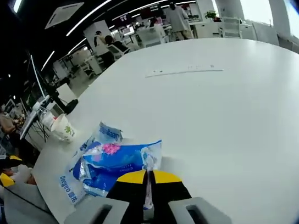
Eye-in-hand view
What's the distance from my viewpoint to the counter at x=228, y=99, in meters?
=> Approx. 0.234 meters
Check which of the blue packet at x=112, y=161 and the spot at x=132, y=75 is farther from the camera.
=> The spot at x=132, y=75
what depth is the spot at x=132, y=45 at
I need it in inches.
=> Approx. 113.0 inches
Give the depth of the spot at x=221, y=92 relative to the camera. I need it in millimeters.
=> Approx. 257 millimeters
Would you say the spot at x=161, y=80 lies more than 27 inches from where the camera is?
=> No
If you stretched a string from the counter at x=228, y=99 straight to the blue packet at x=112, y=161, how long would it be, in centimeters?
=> Approx. 27.7 centimeters
